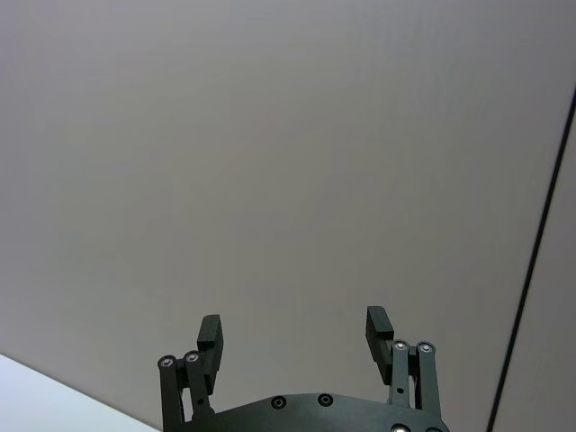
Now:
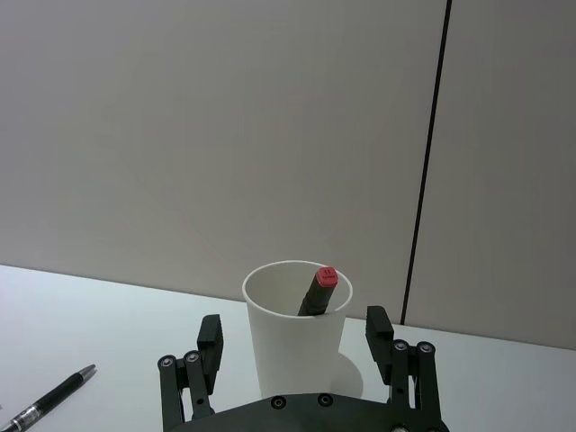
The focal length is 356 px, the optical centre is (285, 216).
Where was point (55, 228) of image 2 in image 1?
[44, 309]
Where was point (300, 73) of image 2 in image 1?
[373, 206]
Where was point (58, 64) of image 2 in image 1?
[116, 142]
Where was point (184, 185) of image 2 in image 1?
[205, 299]
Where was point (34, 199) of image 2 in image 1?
[35, 271]
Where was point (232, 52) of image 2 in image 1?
[301, 168]
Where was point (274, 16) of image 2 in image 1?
[356, 142]
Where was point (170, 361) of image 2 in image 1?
on the gripper
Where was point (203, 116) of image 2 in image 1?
[250, 227]
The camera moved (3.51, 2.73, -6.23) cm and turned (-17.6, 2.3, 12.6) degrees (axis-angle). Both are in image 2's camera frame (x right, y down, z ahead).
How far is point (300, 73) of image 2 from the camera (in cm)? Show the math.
Same point in image 1: (373, 206)
Lens distortion: small
Without the rotation = (373, 206) rotated by (17.6, -2.3, -12.6) degrees = (346, 74)
Shift in x = 346 - 300 = 46 px
Pixels from centre = 346 - 285 = 61 px
Depth = (focal length * move right - pixels from centre * move ahead) / shift = (356 * 3.51 - 61 * (-6.23)) / 46 = (1249.56 - (-380.03)) / 46 = 1629.59 / 46 = 35.4 cm
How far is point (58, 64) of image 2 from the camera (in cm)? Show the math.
Same point in image 1: (116, 142)
Lens distortion: small
Without the rotation = (116, 142) rotated by (17.6, -2.3, -12.6) degrees = (53, 62)
Shift in x = 53 - 58 = -5 px, too small to triangulate
Estimated depth: about 41.1 cm
